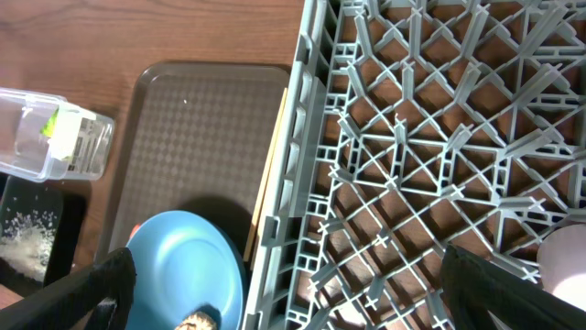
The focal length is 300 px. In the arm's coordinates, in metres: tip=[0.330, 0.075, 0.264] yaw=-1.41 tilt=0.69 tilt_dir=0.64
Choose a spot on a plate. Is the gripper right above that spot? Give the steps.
Plate: pixel (188, 261)
Spot straight below the gripper: (374, 232)
Gap right in the image ≈ -0.261 m
Gap up in the image ≈ -0.047 m
Image right, in the arm's axes = (cos(yaw), sin(yaw)) = (cos(-1.41), sin(-1.41)) = (0.160, -0.987)
Image up, in the arm's axes = (-sin(yaw), cos(yaw)) = (0.987, 0.160)
Move = gap right * image right + gap up * image up = -0.261 * (0.160, -0.987) + (-0.047) * (0.987, 0.160) = (-0.088, 0.250) m
Goal = tip + move = (0.330, 0.075) + (-0.088, 0.250) = (0.242, 0.325) m
Distance to move = sqrt((-0.088)^2 + 0.250^2) = 0.265 m
Lined up (within 0.02 m)? 0.265 >= 0.02, so no
